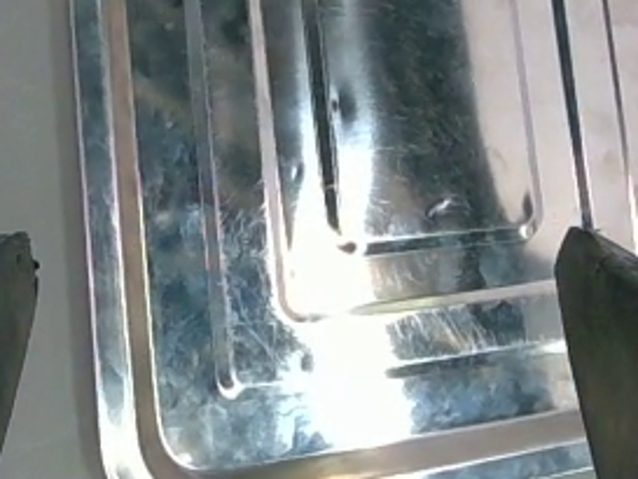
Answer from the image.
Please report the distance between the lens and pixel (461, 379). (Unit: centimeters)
34.0 centimeters
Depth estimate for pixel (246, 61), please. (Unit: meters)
0.315 meters
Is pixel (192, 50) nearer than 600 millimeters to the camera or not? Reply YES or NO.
YES
